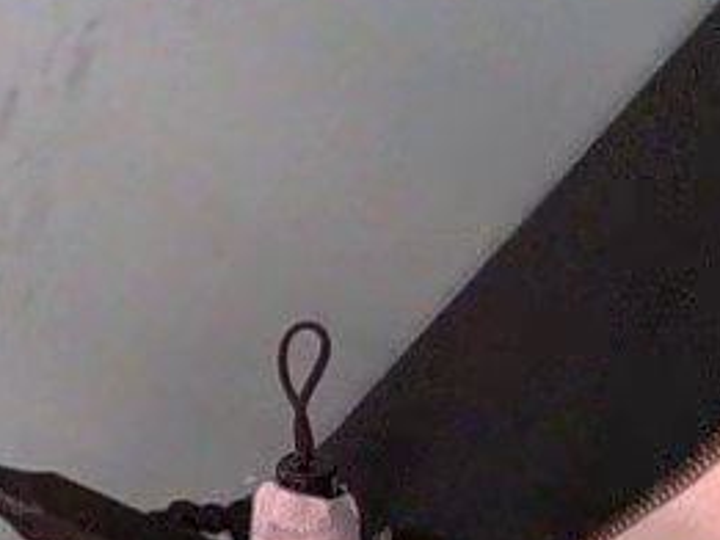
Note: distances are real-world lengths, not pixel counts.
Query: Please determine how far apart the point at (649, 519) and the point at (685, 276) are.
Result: 7.5 cm
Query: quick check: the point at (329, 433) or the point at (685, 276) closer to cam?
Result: the point at (685, 276)
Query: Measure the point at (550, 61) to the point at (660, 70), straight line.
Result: 3.6 cm
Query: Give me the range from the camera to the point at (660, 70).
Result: 37.7 cm
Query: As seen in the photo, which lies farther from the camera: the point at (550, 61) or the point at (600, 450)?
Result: the point at (550, 61)
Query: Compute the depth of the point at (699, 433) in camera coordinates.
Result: 28.3 cm
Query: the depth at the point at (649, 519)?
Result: 27.6 cm
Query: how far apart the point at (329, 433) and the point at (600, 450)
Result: 18.2 cm
